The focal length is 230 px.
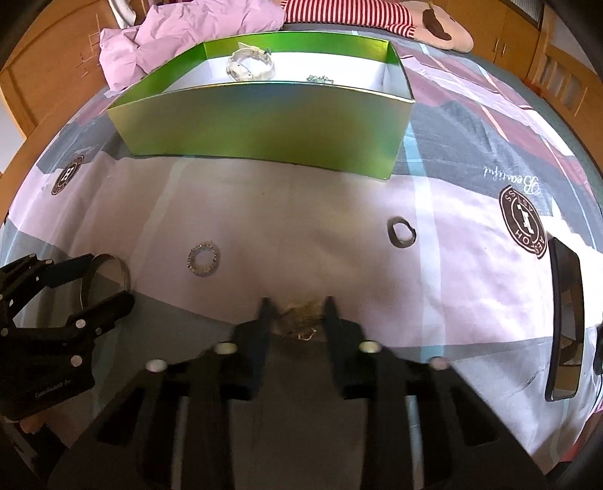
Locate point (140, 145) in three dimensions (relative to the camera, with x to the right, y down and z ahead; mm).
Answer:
(-167, -106, 188)

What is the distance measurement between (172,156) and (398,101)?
0.673 feet

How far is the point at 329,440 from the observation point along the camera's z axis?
0.09 m

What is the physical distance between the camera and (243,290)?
13.4 centimetres

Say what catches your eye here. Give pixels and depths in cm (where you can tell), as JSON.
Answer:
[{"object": "box", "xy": [264, 124], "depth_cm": 14.8}, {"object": "bangle", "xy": [125, 272]}, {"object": "small trinket", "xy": [319, 79]}, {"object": "phone", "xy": [565, 323]}, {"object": "white bracelet", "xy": [250, 65]}]

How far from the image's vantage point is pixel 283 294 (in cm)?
13.2

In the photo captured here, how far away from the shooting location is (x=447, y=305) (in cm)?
12.1

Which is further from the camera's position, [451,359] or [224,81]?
[224,81]

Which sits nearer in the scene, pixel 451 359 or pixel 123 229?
pixel 451 359

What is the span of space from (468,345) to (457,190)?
0.13m

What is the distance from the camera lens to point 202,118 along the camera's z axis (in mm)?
150

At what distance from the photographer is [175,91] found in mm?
127

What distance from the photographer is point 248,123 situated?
0.15m

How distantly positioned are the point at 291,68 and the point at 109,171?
276 mm

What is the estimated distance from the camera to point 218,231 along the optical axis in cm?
15.3

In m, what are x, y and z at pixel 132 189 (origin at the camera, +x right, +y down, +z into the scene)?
(-0.162, -0.055, 0.181)

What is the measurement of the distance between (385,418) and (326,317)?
5.8cm

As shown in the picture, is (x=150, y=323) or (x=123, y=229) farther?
(x=123, y=229)
